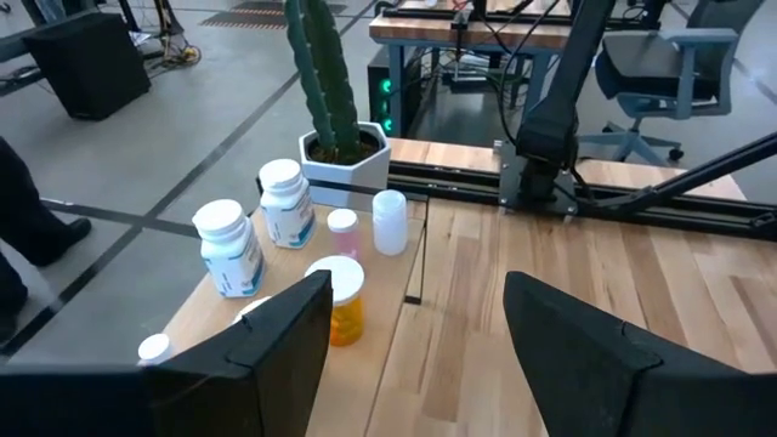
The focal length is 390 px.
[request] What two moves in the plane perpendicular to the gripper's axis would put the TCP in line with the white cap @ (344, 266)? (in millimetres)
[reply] Left by 48 mm, down by 84 mm.
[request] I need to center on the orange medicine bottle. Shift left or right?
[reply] Left.
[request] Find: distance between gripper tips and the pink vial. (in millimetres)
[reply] 258 mm.
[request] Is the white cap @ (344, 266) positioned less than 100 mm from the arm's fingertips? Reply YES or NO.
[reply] NO.
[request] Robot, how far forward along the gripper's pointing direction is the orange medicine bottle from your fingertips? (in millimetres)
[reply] 170 mm.
